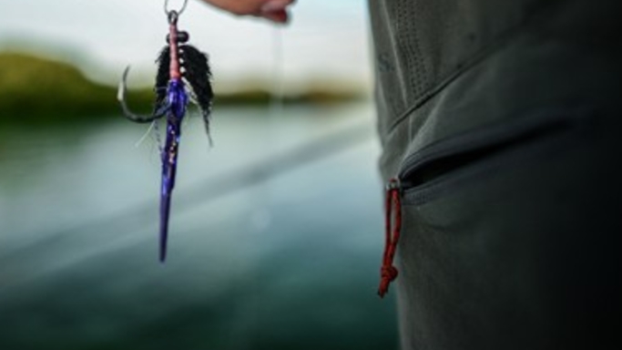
The zipper pull cord at pixel x=391, y=235 sits 30.2 cm from the camera.
In camera coordinates, the fishing fly at pixel x=175, y=95 has a depth of 30.2 cm.
As the crow flies, the fishing fly at pixel x=175, y=95 to the spot at x=509, y=71 is 12.9 cm.
The spot at x=495, y=191 appears at a camera distance of 23.2 cm.
The spot at x=474, y=50 sits 24.5 cm from the camera.
In camera coordinates, the spot at x=538, y=43 has a depth of 22.2 cm.
The depth of the spot at x=509, y=71 is 22.8 cm.
